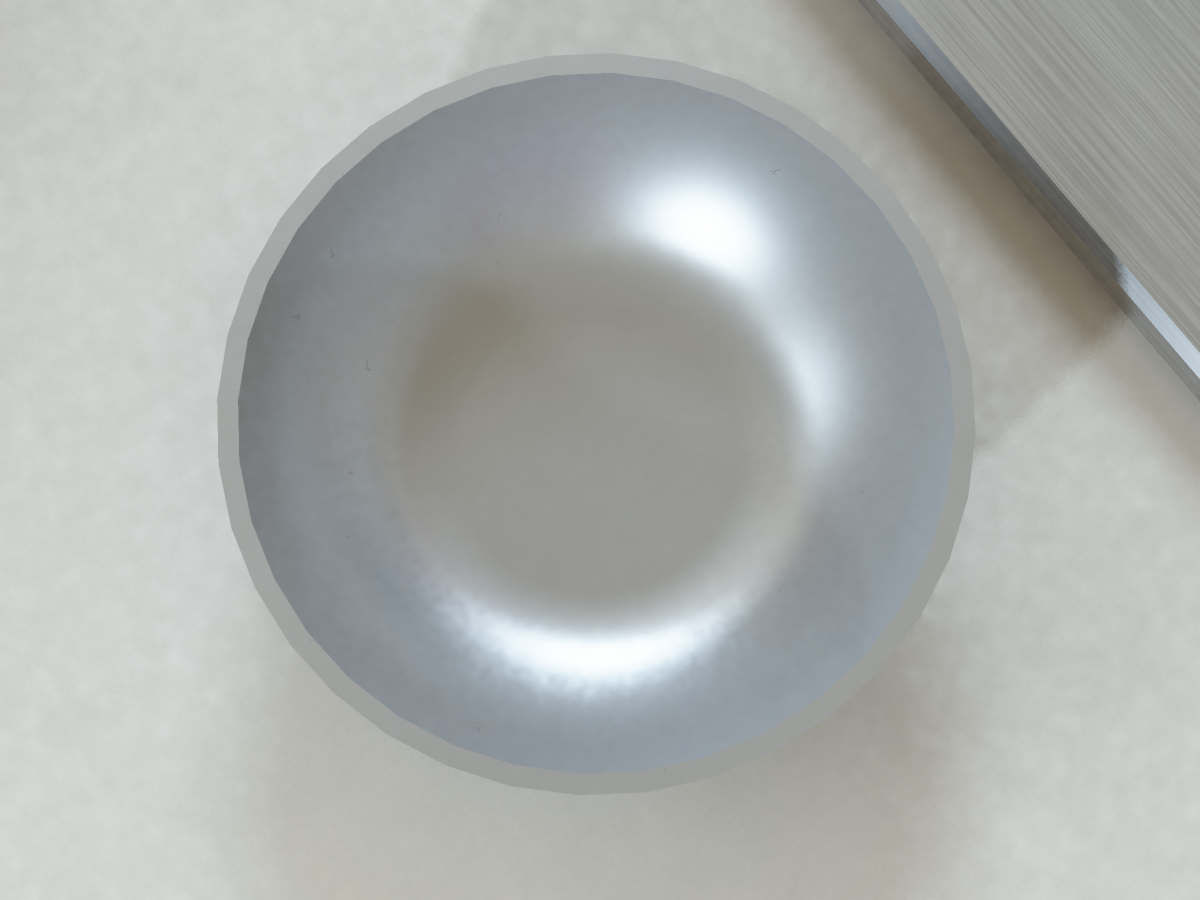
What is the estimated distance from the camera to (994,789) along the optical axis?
49.0cm

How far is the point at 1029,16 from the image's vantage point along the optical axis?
0.501 meters

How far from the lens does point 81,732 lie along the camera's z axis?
49.2cm

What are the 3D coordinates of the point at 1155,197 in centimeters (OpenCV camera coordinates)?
(8.3, -3.8, 49.5)

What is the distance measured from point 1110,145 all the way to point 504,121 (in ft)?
0.301

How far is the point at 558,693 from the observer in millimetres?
482

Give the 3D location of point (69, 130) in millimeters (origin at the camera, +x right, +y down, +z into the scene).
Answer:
(-82, -50, 511)

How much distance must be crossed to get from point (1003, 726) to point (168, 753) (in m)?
0.125

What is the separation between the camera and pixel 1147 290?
1.616 ft

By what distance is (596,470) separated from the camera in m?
0.496

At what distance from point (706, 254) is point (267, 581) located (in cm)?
8.6

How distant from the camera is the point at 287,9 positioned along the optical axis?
0.515 meters

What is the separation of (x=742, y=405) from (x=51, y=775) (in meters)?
0.117

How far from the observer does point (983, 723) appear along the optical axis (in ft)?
1.613

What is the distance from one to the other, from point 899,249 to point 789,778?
0.081m

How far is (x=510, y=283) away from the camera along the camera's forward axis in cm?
50.1

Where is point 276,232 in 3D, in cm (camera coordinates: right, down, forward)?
(-4.7, -3.1, 47.5)

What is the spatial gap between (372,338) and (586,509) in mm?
41
